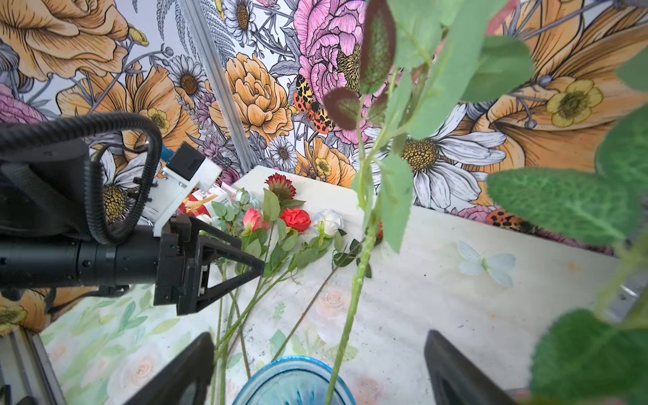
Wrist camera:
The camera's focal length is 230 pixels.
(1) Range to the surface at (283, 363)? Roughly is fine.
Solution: I'd say 7 inches.
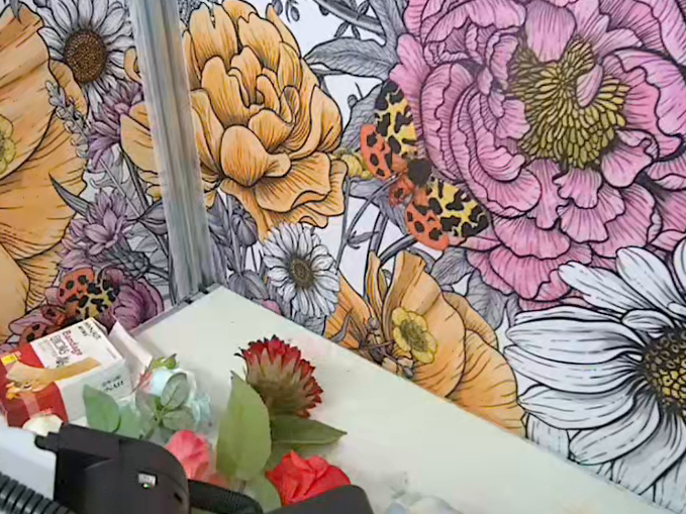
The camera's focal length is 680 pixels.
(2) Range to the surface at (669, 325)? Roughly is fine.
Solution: I'd say 22 inches.
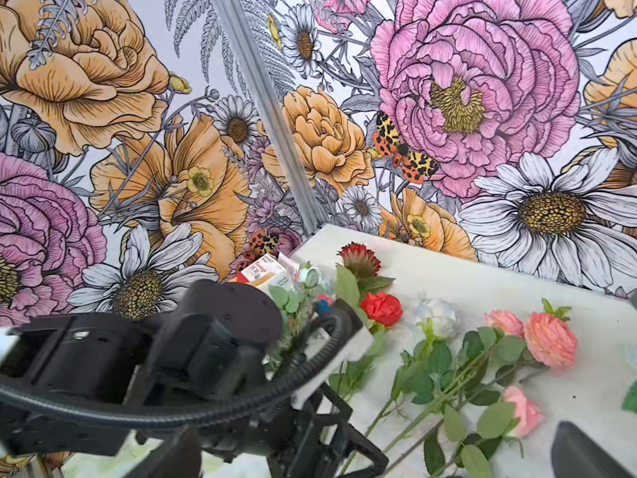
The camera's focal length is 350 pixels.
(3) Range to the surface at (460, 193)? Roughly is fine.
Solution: I'd say 25 inches.
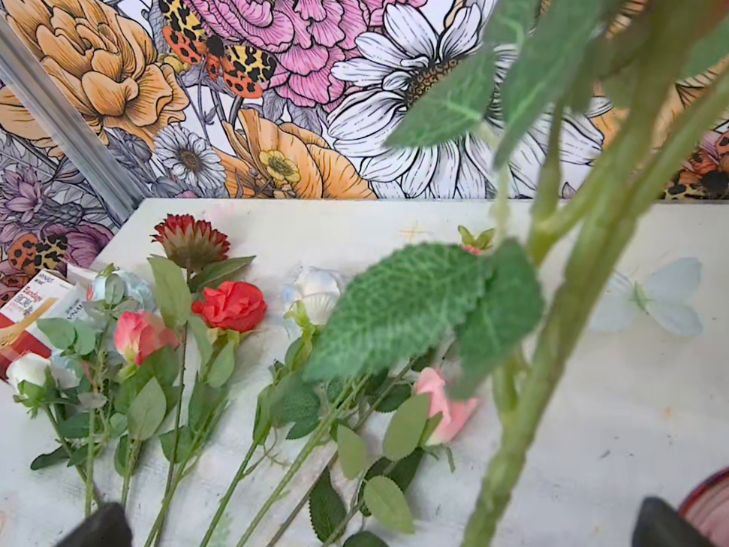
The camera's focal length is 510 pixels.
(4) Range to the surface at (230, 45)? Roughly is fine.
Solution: I'd say 23 inches.
